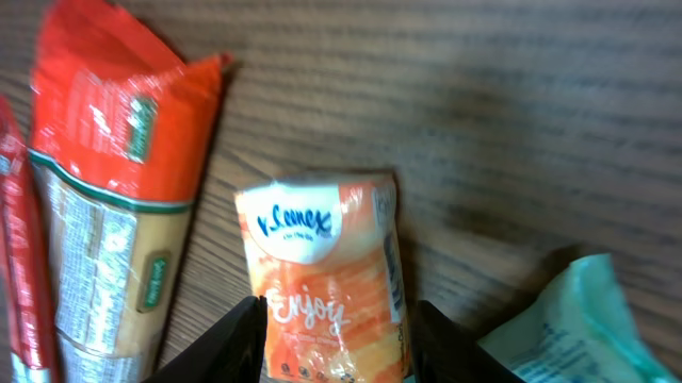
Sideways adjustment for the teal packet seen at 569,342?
I'd say 61 mm to the right.
